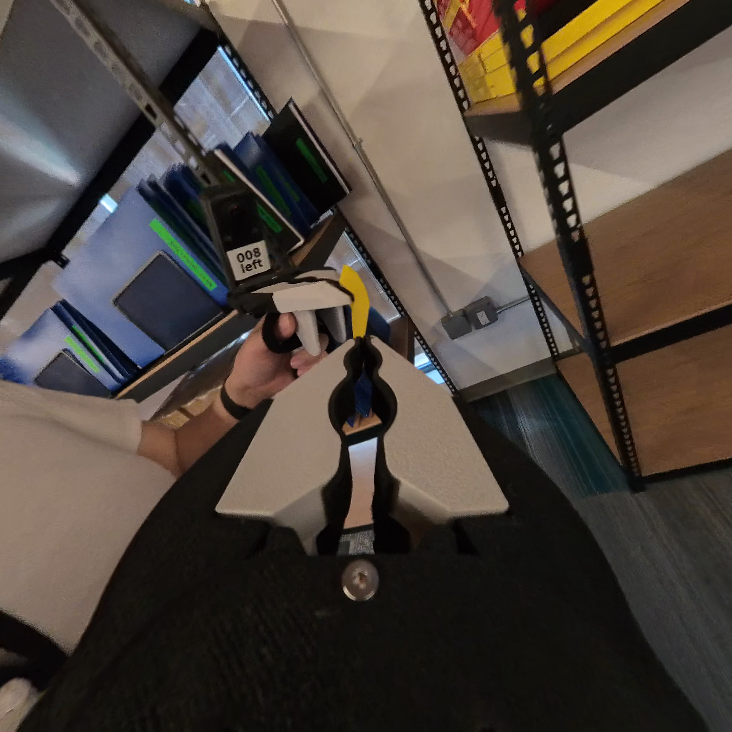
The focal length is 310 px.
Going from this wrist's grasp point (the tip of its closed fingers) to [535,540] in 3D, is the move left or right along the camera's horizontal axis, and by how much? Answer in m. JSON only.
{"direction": "right", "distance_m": 0.034}

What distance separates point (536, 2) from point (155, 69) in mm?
1012

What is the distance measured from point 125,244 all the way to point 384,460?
0.903 m

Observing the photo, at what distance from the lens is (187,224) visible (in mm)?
706

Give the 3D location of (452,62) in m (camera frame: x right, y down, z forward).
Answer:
(0.242, -0.846, 0.857)

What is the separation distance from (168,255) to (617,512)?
151.3 cm

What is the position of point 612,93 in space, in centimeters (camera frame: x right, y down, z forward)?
(35.4, -39.1, 44.1)

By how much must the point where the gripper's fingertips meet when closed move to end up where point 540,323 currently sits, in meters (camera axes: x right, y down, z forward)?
(0.755, -0.172, 1.174)

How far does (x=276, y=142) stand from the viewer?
0.976m

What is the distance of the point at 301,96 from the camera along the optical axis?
0.980 meters

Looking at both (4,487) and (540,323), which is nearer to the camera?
(4,487)

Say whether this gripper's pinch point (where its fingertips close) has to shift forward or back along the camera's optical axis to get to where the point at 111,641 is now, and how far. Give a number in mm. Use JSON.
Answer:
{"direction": "back", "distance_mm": 107}

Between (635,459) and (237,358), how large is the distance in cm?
115.7

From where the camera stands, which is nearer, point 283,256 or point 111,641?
point 111,641

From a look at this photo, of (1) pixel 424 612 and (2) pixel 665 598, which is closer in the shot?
(1) pixel 424 612

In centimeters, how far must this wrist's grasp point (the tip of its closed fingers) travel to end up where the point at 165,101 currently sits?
69.5

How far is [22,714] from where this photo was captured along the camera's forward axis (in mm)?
176

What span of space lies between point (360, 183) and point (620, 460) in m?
1.308

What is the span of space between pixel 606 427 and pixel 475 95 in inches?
45.84

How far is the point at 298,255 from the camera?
2.738 feet

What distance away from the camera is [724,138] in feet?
3.071

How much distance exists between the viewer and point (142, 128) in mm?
1049

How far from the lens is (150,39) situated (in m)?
0.780

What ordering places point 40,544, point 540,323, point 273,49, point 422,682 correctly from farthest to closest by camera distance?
point 540,323
point 273,49
point 40,544
point 422,682

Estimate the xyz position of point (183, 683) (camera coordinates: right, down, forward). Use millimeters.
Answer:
(-24, 42, 40)

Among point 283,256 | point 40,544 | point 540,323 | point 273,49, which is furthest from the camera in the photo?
point 540,323

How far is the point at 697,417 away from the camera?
99.2cm
